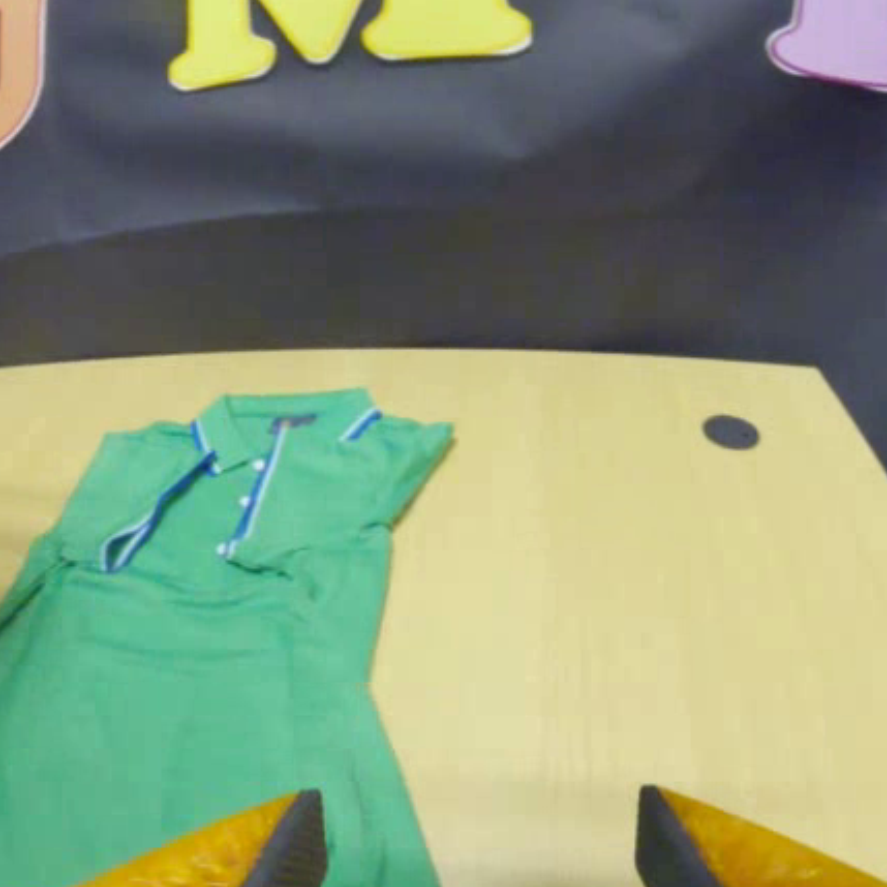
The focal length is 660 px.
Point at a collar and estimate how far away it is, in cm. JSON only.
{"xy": [234, 431], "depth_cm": 56.5}
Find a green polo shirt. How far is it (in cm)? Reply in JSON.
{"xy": [151, 699], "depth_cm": 34.7}
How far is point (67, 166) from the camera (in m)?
0.526
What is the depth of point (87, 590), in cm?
41.5
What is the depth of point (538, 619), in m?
0.400
